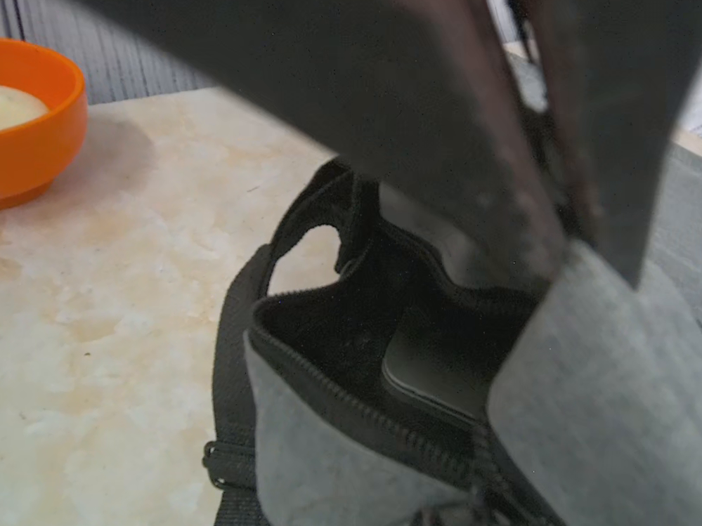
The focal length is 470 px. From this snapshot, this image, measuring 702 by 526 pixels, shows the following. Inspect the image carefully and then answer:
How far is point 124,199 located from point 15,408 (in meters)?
0.125

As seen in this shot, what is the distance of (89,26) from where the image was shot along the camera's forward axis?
372mm

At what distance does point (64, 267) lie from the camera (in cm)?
27.9

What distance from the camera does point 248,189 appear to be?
32.9cm

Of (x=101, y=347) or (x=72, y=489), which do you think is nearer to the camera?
(x=72, y=489)

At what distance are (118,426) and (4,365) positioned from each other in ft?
0.194

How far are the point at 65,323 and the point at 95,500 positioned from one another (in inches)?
3.40

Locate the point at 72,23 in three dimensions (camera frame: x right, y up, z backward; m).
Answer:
(-0.184, 0.154, -0.368)

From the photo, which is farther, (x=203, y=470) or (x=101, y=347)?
(x=101, y=347)

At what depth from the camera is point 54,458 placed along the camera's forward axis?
21.5 centimetres

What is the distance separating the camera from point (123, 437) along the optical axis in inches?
8.67

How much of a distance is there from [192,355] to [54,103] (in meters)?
0.171

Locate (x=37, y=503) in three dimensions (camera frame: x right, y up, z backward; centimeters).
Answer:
(-10.9, -8.0, -20.4)

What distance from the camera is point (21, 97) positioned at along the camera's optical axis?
308 millimetres

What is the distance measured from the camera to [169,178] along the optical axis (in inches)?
13.08

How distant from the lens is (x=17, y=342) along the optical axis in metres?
0.250
